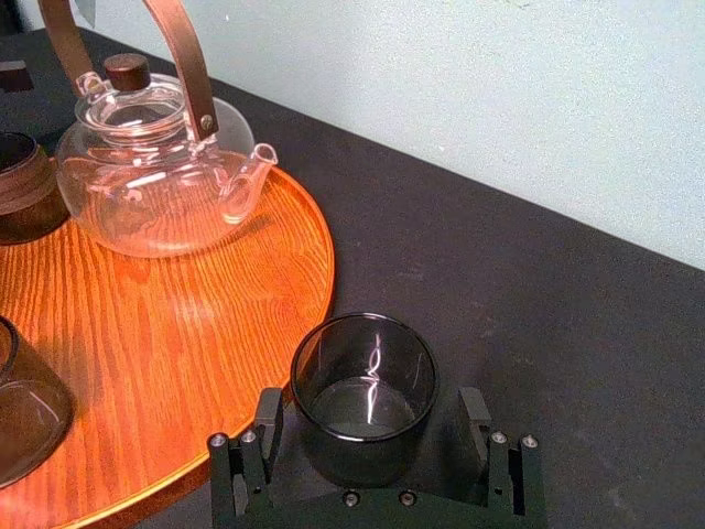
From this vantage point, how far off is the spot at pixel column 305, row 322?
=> Estimated at 28.0 cm.
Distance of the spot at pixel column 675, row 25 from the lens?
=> Approximately 26.2 cm.
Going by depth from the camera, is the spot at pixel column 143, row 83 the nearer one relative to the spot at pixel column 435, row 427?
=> No.
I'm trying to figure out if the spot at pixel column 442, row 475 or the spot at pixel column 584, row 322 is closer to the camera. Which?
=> It looks like the spot at pixel column 442, row 475 is nearer.
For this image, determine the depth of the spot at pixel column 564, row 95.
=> I'd estimate 32.1 cm.
